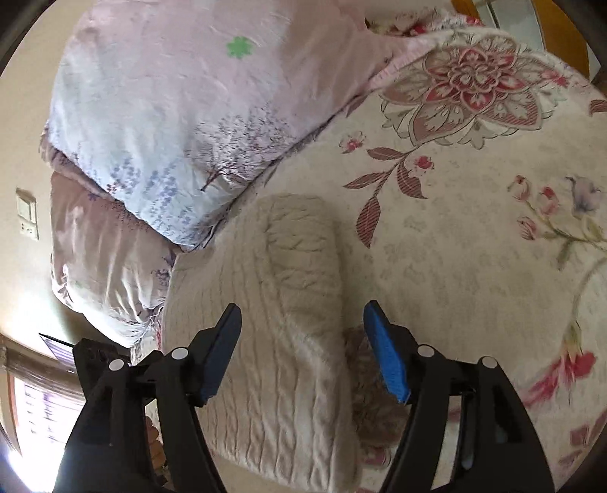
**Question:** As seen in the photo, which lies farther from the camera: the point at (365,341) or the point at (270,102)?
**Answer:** The point at (270,102)

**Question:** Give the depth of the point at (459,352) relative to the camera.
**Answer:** Approximately 9.3 cm

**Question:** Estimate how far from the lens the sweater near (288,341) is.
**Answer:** Approximately 12.0 cm

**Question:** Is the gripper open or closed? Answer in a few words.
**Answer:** It is open

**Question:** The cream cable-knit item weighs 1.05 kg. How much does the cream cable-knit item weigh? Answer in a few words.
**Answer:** 1.05 kg

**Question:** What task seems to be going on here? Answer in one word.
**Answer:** Folding

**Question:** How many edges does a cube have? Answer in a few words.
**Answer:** Twelve edges

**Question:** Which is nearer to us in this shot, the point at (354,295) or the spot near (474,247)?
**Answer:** The spot near (474,247)

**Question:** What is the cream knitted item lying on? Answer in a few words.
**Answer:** A bed with a floral cover

